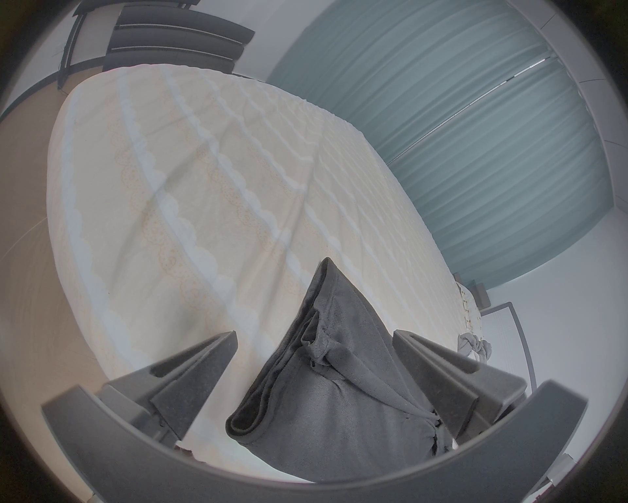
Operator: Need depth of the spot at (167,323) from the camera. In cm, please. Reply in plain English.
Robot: The estimated depth of the spot at (167,323) from the camera is 8.0 centimeters.
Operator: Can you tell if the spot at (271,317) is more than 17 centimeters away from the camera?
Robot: no
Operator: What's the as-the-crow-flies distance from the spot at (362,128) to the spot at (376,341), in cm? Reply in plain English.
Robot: Measured in 3D, the distance from the spot at (362,128) to the spot at (376,341) is 170.6 centimeters.
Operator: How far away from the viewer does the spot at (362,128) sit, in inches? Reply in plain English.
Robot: The camera sees the spot at (362,128) at a depth of 51.2 inches.
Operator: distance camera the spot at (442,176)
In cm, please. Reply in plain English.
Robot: The spot at (442,176) has a depth from the camera of 116.4 centimeters.
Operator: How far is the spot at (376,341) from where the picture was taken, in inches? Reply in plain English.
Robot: Looking through the camera, the spot at (376,341) is about 6.2 inches away.
